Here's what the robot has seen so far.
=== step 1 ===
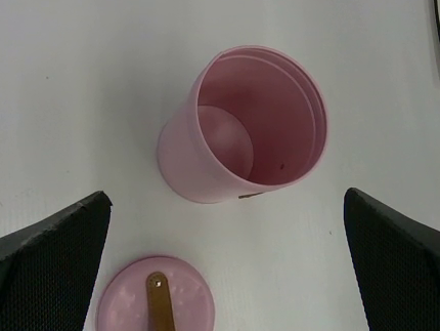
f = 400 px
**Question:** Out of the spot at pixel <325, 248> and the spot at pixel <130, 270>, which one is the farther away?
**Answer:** The spot at pixel <325, 248>

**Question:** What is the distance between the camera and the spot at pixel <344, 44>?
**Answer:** 50.5 centimetres

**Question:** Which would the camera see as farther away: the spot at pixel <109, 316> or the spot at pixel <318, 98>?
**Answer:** The spot at pixel <109, 316>

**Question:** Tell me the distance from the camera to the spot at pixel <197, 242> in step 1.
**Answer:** 41.3 centimetres

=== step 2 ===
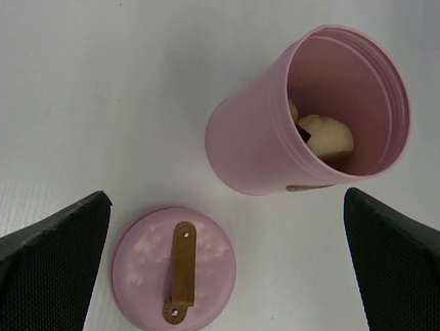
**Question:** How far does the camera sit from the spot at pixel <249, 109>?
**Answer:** 29.4 centimetres

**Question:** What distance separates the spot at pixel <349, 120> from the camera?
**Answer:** 32.8 centimetres

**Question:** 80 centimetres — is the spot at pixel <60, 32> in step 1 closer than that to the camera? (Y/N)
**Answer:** Y

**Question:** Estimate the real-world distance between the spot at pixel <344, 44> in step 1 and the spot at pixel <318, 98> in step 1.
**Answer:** 24.0 centimetres

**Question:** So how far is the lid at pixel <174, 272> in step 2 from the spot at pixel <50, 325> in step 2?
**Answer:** 23.2 centimetres

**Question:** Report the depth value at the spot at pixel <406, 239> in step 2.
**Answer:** 9.6 centimetres

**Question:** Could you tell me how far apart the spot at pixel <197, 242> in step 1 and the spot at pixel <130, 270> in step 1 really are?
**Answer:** 7.3 centimetres

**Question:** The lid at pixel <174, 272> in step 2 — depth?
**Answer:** 33.1 centimetres

